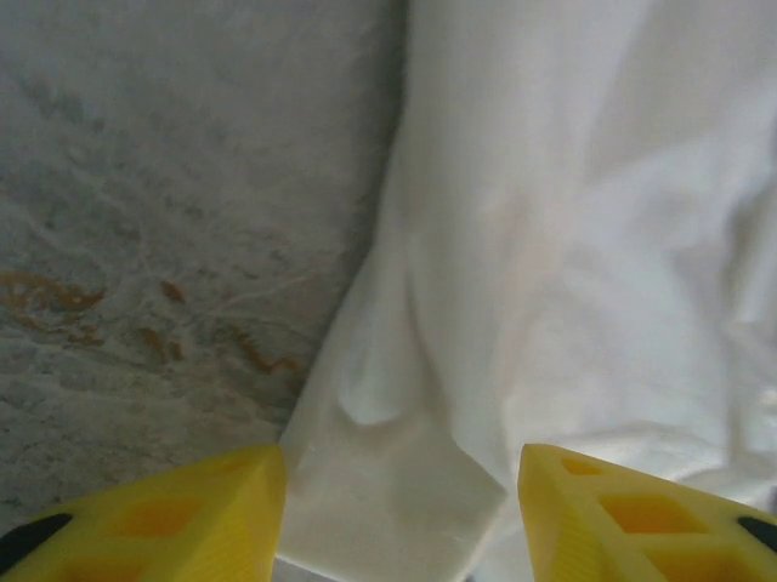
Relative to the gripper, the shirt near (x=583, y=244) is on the right.
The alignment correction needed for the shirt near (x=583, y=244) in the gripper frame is 4.8 cm to the right and 2.9 cm up.
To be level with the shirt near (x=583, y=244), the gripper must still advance 5.0 cm.
